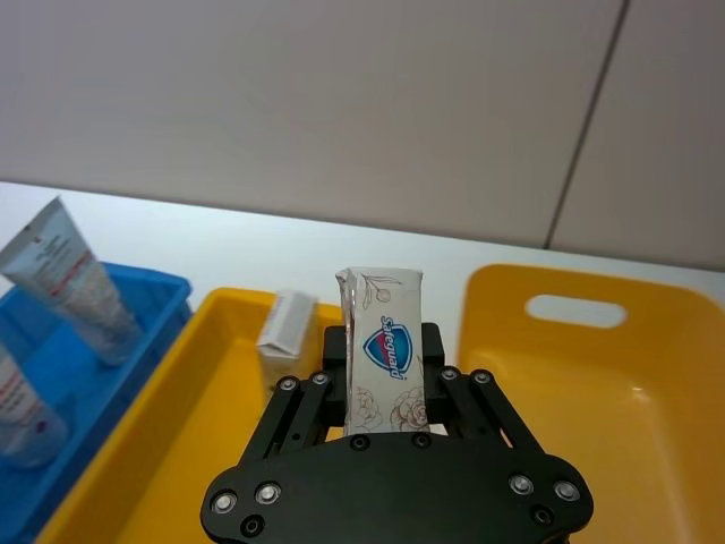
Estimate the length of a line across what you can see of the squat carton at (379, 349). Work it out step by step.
Physical size ≈ 2.6 cm
Opposite edges: (345, 351), (421, 347)
Size in pixels = √((421 − 345)² + (351 − 347)²) = 76 px
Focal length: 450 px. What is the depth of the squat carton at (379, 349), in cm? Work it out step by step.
Distance = focal length × physical size ÷ size in pixels = 450 × 2.6 ÷ 76 = 15.4 cm
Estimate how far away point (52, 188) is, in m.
0.673
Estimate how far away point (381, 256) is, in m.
0.556
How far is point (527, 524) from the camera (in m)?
0.099
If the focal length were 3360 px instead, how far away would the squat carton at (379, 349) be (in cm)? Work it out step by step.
Distance = focal length × physical size ÷ size in pixels = 3360 × 2.6 ÷ 76 = 114.9 cm
